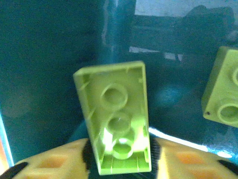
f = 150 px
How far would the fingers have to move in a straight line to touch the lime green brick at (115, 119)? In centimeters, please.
2.0
